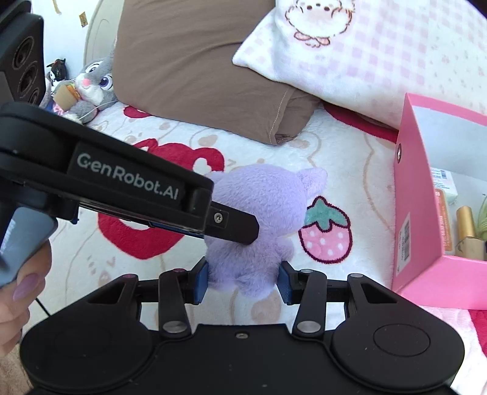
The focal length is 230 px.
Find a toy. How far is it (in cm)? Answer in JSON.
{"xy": [262, 213], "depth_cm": 13.0}
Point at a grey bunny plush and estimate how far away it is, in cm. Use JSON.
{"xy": [91, 88], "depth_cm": 53.5}
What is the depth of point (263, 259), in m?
0.130
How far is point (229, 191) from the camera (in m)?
0.134
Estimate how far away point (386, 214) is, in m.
0.221
